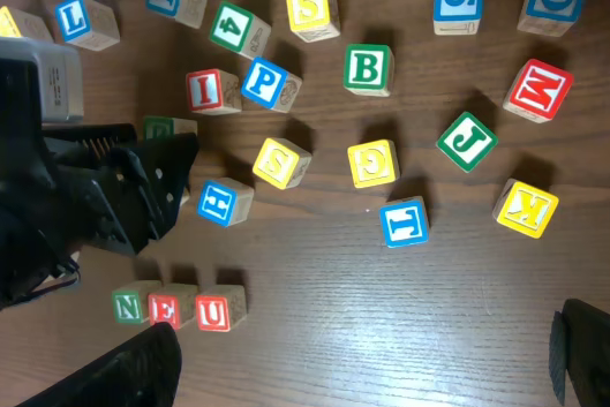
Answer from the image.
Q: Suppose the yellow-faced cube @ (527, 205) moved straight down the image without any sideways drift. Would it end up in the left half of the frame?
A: no
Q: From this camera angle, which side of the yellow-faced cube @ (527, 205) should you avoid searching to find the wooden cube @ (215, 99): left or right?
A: right
